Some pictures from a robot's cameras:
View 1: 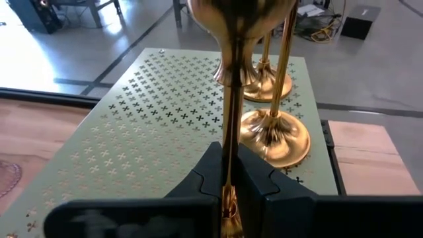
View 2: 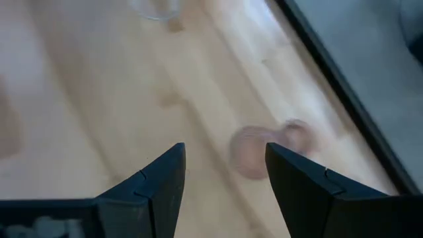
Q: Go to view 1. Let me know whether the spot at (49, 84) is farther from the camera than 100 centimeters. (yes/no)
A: Yes.
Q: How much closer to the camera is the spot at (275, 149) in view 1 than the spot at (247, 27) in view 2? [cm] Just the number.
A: 17
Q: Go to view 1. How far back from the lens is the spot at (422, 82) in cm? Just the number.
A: 185
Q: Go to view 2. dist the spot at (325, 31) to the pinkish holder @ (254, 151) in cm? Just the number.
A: 26
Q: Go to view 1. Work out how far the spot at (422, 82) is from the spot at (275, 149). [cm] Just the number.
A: 248
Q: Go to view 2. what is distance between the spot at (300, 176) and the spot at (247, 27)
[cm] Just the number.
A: 31
